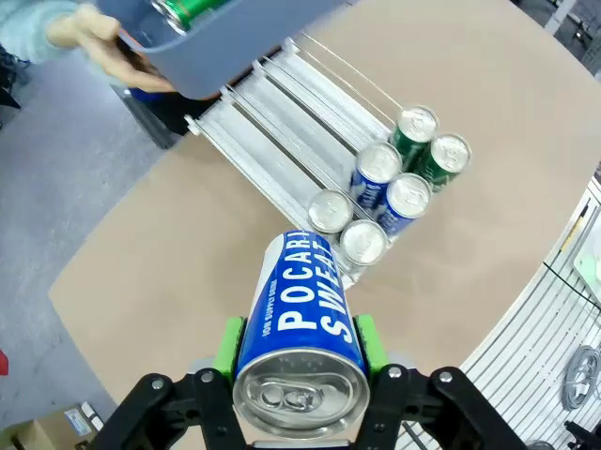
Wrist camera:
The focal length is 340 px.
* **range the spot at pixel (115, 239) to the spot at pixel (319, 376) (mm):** 544
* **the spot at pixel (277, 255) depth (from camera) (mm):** 178
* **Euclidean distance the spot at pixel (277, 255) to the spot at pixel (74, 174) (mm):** 1867
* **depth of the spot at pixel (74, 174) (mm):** 1549
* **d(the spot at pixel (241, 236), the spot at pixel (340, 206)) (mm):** 192
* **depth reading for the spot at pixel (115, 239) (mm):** 535
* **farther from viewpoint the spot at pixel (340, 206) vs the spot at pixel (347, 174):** spot at pixel (347, 174)
